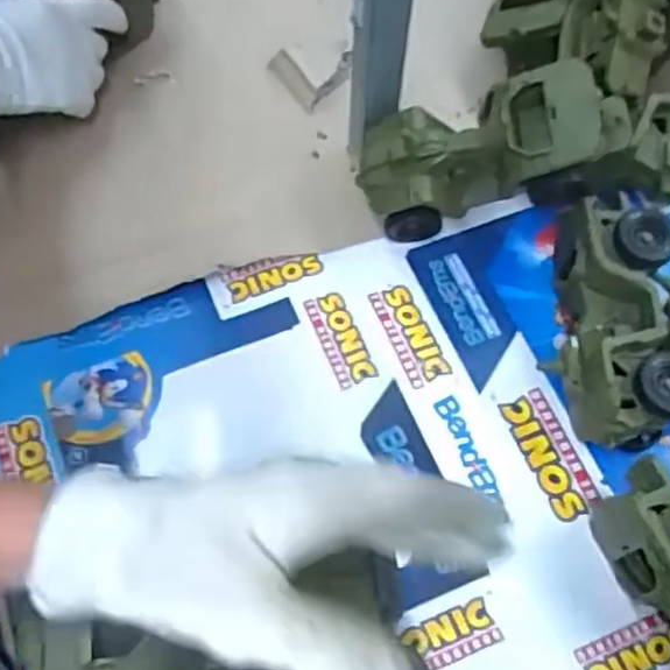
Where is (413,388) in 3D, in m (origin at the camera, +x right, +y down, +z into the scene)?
(0.058, 0.040, 0.573)

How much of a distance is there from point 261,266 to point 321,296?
54mm

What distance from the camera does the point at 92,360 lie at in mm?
579

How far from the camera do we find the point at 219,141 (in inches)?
26.58

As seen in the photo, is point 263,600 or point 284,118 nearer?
point 263,600

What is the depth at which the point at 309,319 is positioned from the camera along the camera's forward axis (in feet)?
1.949

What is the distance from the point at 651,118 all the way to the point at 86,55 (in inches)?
17.91

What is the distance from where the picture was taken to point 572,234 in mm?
573

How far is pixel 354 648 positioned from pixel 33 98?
1.712ft

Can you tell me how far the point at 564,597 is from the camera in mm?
509

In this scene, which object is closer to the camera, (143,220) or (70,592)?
(70,592)

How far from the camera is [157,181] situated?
2.140 feet

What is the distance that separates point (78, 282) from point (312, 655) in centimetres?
41.7

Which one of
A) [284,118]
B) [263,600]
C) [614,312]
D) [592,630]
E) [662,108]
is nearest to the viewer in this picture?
[263,600]

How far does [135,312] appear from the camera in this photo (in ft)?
1.950

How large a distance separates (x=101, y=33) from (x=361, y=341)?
1.129ft

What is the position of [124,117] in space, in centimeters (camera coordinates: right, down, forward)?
(-18.6, -19.2, 69.0)

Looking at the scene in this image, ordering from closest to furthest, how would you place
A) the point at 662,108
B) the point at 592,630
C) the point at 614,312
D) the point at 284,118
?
the point at 592,630 → the point at 614,312 → the point at 662,108 → the point at 284,118

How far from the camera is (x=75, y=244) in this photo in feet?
2.030

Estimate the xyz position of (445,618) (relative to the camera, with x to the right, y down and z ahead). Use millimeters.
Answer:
(72, 184, 500)

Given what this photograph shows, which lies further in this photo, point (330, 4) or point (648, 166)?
point (330, 4)

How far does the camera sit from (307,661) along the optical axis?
0.868 ft

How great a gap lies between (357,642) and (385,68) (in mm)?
428
